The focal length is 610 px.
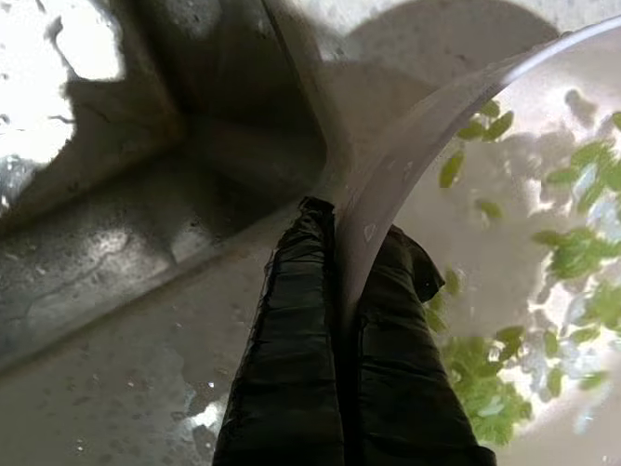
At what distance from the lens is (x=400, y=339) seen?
3.85 inches

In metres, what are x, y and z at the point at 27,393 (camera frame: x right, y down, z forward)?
(-0.084, 0.047, 0.171)

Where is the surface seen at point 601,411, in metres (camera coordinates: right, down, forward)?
(0.084, 0.052, 0.176)

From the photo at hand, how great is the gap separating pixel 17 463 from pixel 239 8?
15.0 cm

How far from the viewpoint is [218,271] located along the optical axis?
18.6cm

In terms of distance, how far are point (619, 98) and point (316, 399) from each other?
119 millimetres

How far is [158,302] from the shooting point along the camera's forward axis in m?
0.179

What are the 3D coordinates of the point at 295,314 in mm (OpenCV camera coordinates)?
(-3, 14, 102)

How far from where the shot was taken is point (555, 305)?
17.3 cm

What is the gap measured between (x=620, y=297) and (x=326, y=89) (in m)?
0.103

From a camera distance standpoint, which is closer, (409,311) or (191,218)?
(409,311)

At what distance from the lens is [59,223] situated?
0.191 metres

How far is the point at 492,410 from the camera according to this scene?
6.77 inches

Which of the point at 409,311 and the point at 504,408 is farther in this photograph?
the point at 504,408

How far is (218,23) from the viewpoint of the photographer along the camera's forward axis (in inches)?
7.05

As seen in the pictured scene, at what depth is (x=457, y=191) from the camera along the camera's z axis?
16.4 cm

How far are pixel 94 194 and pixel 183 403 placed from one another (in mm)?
74

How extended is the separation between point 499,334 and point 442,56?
91mm

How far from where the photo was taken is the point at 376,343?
97 mm

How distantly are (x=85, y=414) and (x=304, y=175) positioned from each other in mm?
99

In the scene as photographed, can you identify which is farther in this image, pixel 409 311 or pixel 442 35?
pixel 442 35
